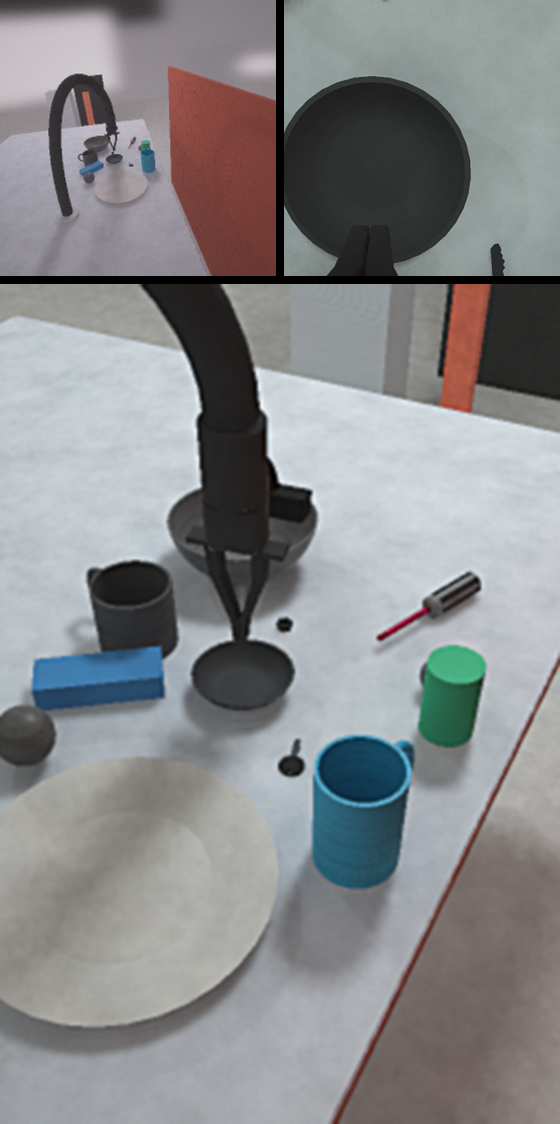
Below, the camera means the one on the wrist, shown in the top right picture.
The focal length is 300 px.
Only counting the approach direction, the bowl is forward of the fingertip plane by three inches.
